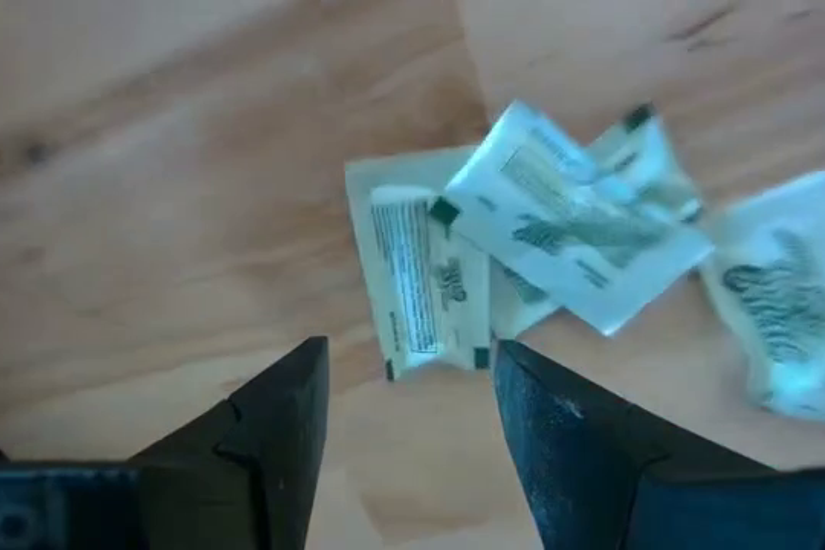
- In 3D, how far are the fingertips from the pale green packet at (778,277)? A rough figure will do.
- Approximately 0.10 m.
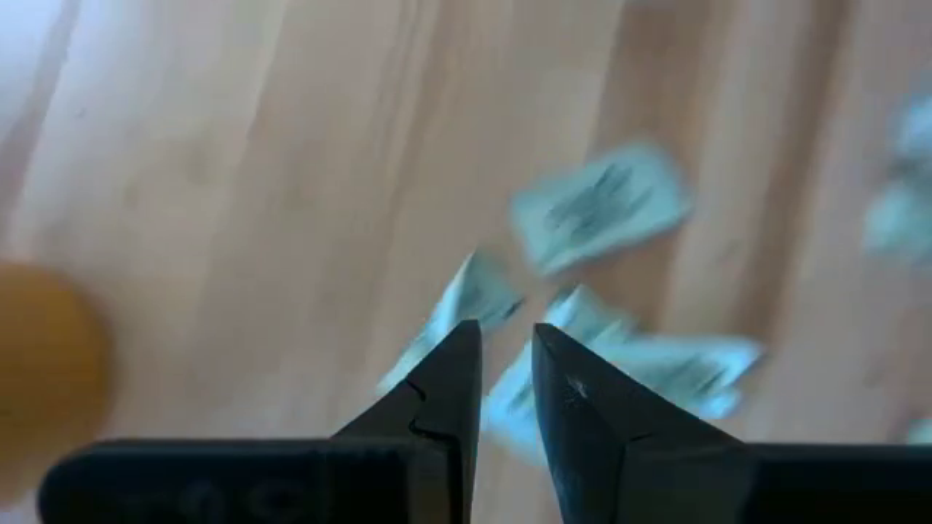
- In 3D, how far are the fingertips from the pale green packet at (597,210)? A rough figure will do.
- Approximately 0.09 m.
